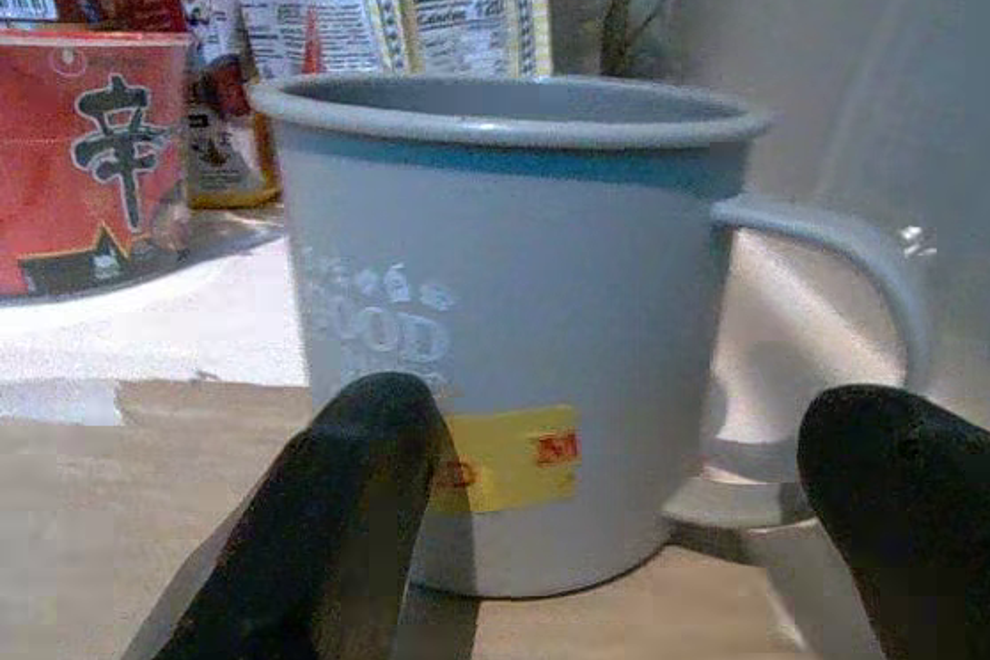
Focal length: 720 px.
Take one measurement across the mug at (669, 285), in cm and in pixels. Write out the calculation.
Actual span ≈ 9.1 cm
Endpoints: (306, 359), (892, 241)
Apparent span = √((892 − 306)² + (359 − 241)²) = 598 px
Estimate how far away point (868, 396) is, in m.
0.09
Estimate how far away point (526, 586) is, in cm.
12.0
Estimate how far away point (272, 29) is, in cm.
30.4
